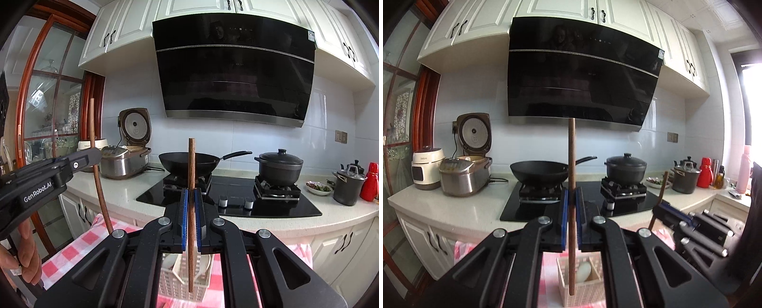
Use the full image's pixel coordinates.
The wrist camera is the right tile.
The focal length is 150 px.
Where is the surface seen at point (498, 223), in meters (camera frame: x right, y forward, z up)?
(-0.263, 0.440, -0.243)

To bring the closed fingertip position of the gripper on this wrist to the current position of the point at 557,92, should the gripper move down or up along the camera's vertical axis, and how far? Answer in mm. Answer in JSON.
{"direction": "up", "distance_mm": 385}

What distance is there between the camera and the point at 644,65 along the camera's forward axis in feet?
2.239

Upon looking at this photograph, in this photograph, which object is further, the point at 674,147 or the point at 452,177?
the point at 674,147

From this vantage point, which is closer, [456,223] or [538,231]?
[538,231]

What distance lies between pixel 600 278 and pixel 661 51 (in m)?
1.122

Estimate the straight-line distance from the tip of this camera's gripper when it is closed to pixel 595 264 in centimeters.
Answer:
28.9

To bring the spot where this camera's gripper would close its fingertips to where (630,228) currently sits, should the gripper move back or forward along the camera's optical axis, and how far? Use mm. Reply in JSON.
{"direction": "forward", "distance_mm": 347}

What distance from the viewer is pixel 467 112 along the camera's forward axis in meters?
0.829

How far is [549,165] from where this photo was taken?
825mm

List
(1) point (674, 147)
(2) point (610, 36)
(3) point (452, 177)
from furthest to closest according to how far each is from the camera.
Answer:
(1) point (674, 147) > (2) point (610, 36) > (3) point (452, 177)

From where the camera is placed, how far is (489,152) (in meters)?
0.910

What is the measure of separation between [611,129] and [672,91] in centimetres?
82.6

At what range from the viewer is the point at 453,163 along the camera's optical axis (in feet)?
1.754

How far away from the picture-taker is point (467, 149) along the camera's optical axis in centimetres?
79.7

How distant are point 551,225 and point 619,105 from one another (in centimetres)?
90.7

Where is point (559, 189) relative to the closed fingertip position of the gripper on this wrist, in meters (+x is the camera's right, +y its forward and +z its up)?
(-0.061, 0.550, -0.122)

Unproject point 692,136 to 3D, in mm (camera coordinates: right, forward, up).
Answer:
(1251, 1125, 204)

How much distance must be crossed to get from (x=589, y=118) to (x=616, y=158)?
298mm

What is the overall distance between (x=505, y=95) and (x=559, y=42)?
51.8 cm

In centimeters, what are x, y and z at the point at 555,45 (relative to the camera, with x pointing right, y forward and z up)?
(-8.0, 58.2, 55.8)

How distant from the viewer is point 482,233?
37.7 centimetres

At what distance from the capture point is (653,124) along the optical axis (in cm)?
112.7

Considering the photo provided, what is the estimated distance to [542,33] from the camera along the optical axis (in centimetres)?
52.6

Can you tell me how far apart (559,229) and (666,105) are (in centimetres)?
149.6

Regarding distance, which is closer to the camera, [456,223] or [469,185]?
[456,223]

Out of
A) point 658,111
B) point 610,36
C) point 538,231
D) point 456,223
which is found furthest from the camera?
point 658,111
